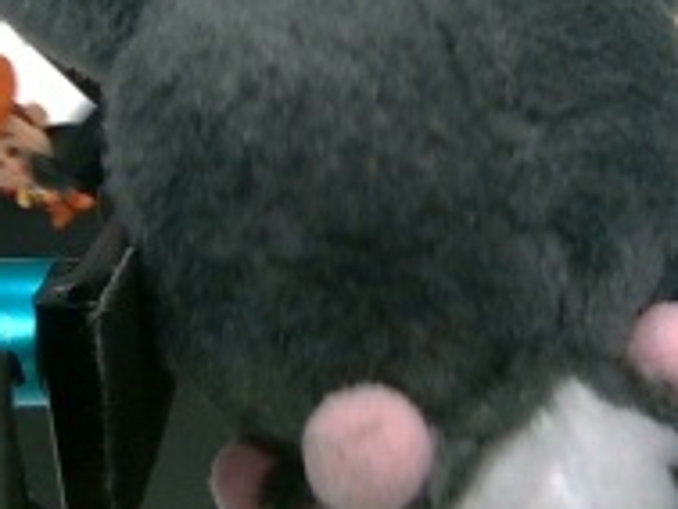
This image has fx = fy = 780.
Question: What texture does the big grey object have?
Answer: It has a soft, fuzzy, fur-like texture.

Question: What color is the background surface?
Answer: Dark, almost black

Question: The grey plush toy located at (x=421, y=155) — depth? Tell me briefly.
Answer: Estimated at 6.5 centimeters.

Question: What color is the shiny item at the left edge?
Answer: Bright turquoise blue

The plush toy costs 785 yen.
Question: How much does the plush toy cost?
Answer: 785 yen

